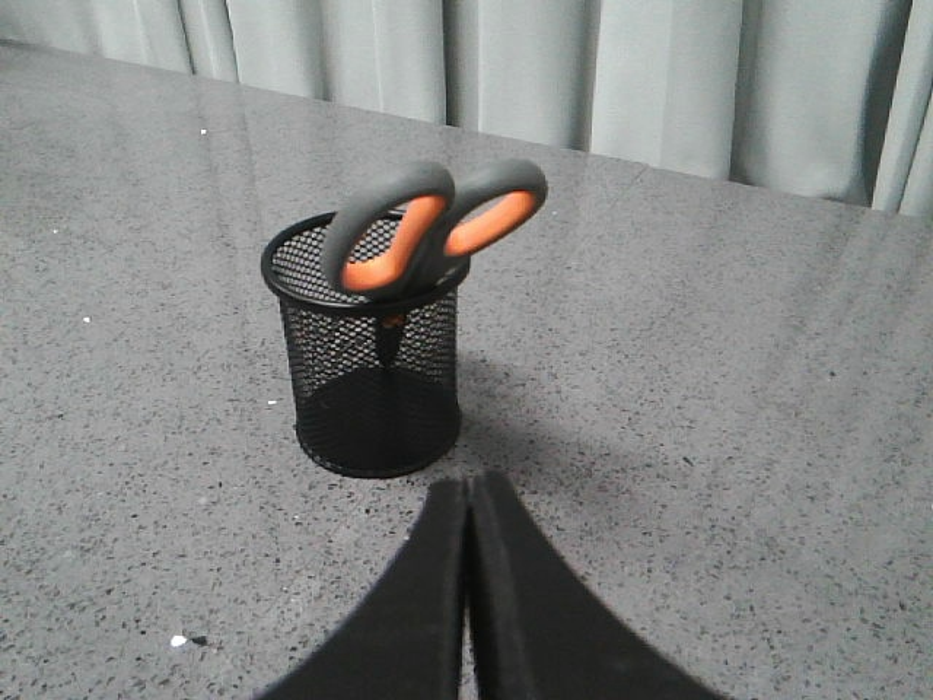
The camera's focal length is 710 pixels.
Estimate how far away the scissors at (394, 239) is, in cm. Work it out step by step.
True size ≈ 7.5 cm
Edges: (331, 284), (508, 159)
Size in pixels = √((508 - 331)² + (284 - 159)²) = 217 px
Depth = focal length · true size / size in pixels = 710 · 7.5 / 217 = 24.5 cm
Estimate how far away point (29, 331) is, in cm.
42.0
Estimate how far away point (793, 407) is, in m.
0.377
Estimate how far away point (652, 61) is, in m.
0.617
